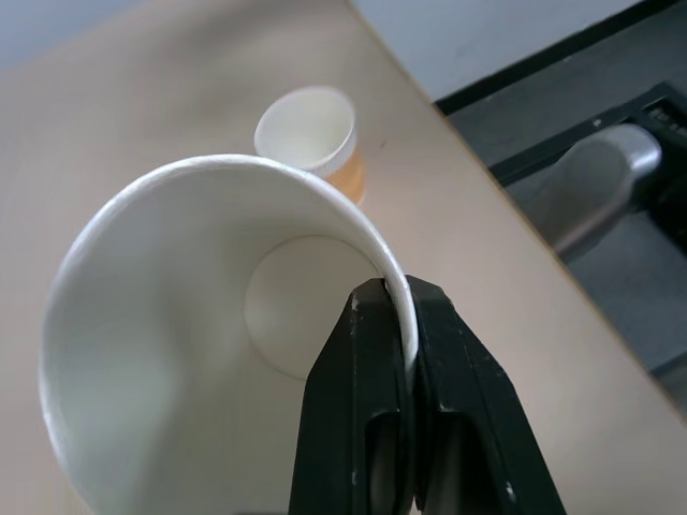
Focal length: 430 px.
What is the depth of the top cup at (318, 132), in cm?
30.1
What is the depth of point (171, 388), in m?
0.11
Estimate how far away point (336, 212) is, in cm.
7.7
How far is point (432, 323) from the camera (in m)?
0.07
